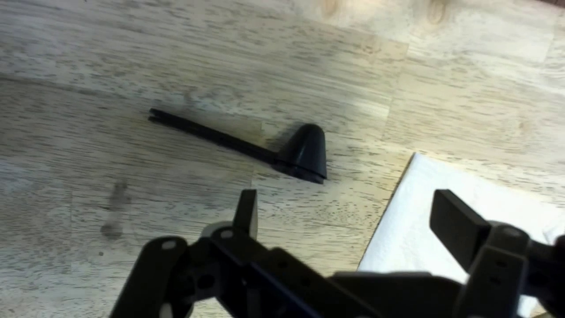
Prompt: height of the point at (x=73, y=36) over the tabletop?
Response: 0.0 centimetres

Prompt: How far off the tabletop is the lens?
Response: 20.6 centimetres

